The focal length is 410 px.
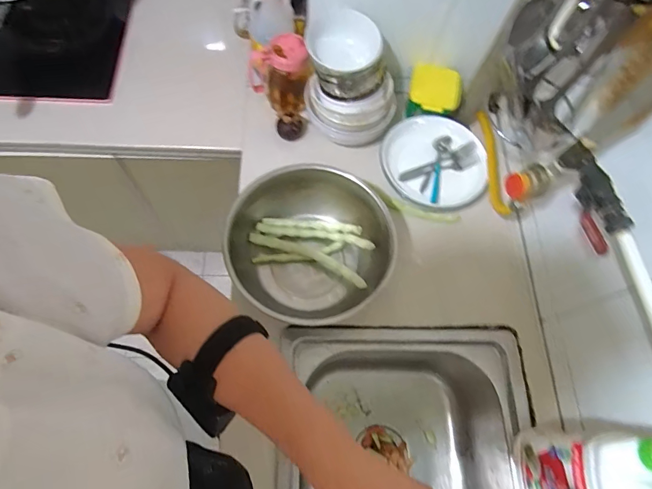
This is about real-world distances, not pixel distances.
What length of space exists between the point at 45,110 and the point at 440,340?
2.939 ft

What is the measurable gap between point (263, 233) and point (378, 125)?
0.299 meters

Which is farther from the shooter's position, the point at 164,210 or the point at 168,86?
the point at 164,210

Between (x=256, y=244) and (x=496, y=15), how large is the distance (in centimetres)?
60.6

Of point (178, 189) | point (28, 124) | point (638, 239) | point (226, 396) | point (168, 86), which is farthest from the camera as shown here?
point (178, 189)

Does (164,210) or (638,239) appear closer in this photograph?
(638,239)

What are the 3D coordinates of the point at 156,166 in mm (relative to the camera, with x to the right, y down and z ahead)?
(-430, -197, 1010)

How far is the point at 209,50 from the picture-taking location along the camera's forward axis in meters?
1.108

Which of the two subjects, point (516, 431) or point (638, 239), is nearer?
point (638, 239)

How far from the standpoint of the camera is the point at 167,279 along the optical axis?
353mm

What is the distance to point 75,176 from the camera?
96.9cm

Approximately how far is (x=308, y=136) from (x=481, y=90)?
0.363 meters

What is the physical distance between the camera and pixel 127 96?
0.855 m

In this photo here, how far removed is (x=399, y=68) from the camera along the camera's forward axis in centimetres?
85.2

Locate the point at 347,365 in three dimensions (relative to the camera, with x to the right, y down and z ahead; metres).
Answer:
(0.043, 0.242, 0.818)

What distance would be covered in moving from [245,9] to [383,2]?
0.921ft

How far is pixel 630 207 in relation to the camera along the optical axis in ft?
1.863

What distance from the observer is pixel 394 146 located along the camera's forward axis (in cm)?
82.3

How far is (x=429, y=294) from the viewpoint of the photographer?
2.624 feet

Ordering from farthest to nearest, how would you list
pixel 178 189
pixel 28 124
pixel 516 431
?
pixel 178 189, pixel 28 124, pixel 516 431

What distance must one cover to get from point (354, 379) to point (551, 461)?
368mm

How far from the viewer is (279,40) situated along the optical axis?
750 millimetres

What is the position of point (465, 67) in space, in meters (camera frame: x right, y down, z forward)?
(0.283, -0.361, 0.842)
